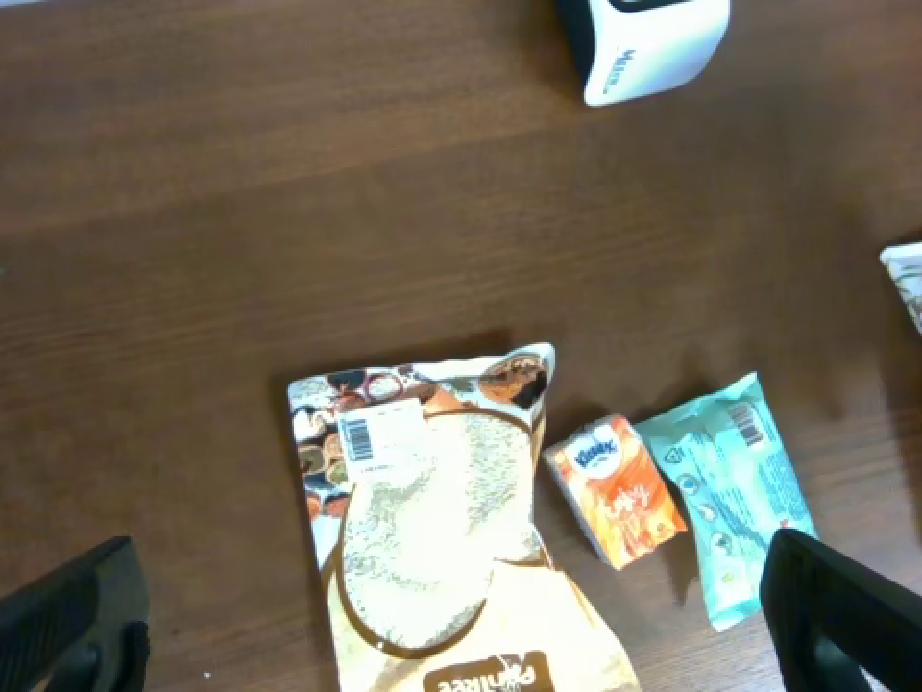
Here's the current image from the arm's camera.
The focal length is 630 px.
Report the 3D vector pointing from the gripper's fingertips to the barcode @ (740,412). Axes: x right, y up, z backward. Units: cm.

16.5, -0.4, -26.6

